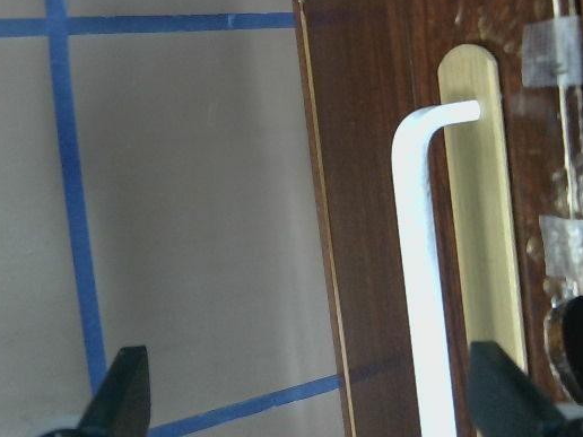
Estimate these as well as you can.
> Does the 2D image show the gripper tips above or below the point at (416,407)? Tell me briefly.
In the 2D image, the gripper tips are above the point at (416,407).
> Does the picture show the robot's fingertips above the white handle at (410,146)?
No.
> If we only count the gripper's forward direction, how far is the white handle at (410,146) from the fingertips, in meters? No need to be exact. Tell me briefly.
The white handle at (410,146): 0.04 m.
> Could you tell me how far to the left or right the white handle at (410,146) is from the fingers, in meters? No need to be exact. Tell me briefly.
From here, 0.04 m right.
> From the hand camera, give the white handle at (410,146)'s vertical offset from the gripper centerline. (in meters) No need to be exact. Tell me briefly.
Just 0.06 m up.
